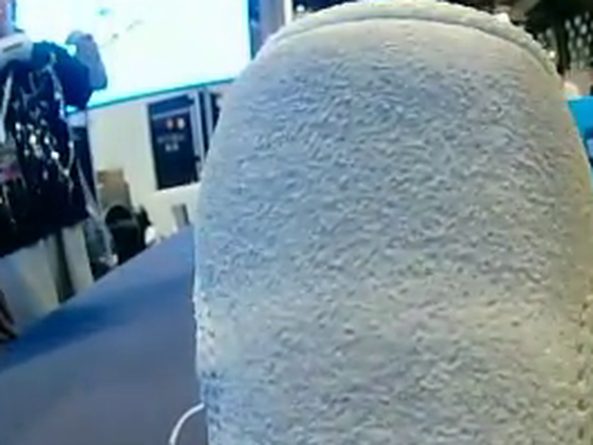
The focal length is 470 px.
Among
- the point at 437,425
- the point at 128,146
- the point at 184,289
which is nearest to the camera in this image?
the point at 437,425

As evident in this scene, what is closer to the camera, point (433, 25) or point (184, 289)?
point (433, 25)

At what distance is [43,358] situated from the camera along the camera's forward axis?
318 millimetres

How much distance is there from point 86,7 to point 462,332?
84.22 inches

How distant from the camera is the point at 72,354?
0.318 m

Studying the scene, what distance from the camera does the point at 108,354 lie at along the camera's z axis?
0.304 metres

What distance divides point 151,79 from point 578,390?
78.41 inches

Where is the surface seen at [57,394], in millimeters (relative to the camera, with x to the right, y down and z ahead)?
(-156, 98, 254)

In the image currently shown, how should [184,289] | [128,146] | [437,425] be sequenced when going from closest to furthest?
[437,425] < [184,289] < [128,146]

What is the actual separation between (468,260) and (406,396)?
0.017 meters

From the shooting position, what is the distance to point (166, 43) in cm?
181.5

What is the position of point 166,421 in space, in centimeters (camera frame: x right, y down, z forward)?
(-6.7, 9.1, 20.7)

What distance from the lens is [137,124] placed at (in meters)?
4.627

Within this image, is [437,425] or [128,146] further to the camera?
[128,146]

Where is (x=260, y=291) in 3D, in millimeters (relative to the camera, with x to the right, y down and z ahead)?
(-5, 8, 58)

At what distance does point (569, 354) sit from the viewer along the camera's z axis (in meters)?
0.047

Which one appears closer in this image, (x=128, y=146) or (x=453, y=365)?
(x=453, y=365)

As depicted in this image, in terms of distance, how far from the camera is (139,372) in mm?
270

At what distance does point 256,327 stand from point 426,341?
0.021 m

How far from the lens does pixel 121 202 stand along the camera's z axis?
3.645 m

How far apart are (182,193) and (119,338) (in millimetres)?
4539

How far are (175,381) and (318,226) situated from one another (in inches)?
8.74

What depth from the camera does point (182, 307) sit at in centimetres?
38.1
